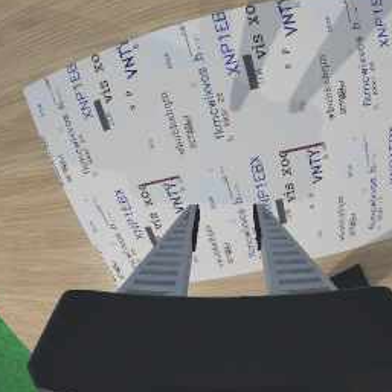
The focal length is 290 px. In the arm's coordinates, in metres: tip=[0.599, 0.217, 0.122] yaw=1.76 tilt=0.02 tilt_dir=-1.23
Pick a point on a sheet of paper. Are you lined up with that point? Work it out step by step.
Sheet of paper: pixel (244, 130)
Spot straight below the gripper: (227, 175)
Gap right in the picture ~ 0.013 m
Gap up in the picture ~ 0.034 m
Picture right, in the arm's axes = (cos(yaw), sin(yaw)) = (cos(1.76), sin(1.76)) = (-0.188, 0.982)
Picture up, in the arm's axes = (-sin(yaw), cos(yaw)) = (-0.982, -0.188)
Move = gap right * picture right + gap up * picture up = 0.013 * (-0.188, 0.982) + 0.034 * (-0.982, -0.188) = (-0.036, 0.006) m
Target = tip + move = (0.599, 0.217) + (-0.036, 0.006) = (0.563, 0.223) m
Distance to move = sqrt((-0.036)**2 + 0.006**2) = 0.036 m
Lined up (within 0.02 m)? 0.036 >= 0.02, so no
